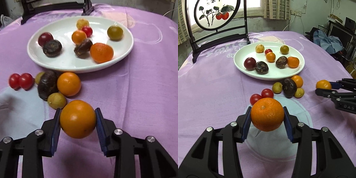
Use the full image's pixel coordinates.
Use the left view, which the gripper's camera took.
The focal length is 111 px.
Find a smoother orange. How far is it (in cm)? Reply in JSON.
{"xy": [78, 119], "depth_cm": 9.6}
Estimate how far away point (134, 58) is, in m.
0.210
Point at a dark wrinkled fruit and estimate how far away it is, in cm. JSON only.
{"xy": [48, 84], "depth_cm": 15.8}
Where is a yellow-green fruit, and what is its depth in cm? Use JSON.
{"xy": [56, 100], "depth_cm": 15.3}
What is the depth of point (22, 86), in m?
0.187
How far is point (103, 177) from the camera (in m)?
0.096
